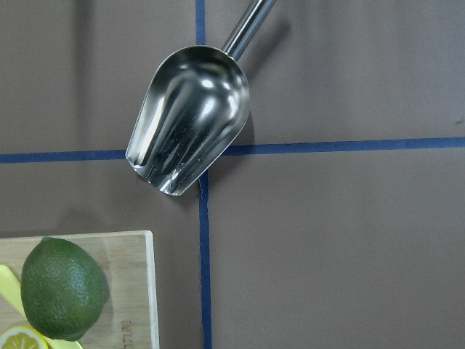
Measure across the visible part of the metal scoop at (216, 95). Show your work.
Real size ≈ 9.4 cm
Edges: (156, 72), (249, 108)
Size in the image = √((249 - 156)² + (108 - 72)²) = 100 px
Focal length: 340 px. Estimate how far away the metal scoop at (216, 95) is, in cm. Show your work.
Distance = focal length · real size / size in the image = 340 · 9.4 / 100 = 32.0 cm
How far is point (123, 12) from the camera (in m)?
0.36
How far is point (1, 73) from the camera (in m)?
0.37
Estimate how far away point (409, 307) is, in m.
0.33
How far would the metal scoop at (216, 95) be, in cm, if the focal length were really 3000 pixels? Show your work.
Distance = focal length · real size / size in the image = 3000 · 9.4 / 100 = 282.0 cm
